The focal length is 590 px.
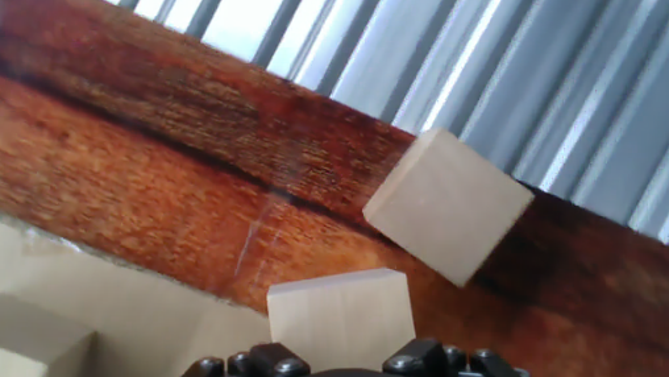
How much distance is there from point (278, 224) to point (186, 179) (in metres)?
0.059

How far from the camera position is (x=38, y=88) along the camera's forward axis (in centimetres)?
34.1

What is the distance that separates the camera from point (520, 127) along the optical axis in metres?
0.347

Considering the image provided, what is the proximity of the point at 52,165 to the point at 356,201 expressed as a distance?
17.3 cm

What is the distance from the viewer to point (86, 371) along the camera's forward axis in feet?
1.142

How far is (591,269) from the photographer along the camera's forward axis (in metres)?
0.353

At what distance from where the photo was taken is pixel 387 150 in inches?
13.62

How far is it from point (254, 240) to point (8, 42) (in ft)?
0.573

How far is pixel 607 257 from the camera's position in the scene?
0.352m

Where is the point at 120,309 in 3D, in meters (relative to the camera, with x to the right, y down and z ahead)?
(-0.122, 0.069, 0.346)

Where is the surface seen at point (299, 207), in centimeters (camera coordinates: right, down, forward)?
(-2.0, 1.1, 34.8)

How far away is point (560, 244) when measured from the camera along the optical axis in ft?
1.152

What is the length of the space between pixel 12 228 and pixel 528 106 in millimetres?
303

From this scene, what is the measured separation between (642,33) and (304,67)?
198mm

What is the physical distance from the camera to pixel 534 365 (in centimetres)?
35.7

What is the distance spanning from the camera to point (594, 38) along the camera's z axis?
343 mm

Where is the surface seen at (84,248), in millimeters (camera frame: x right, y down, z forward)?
(-142, 34, 346)

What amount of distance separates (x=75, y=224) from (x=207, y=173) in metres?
0.080
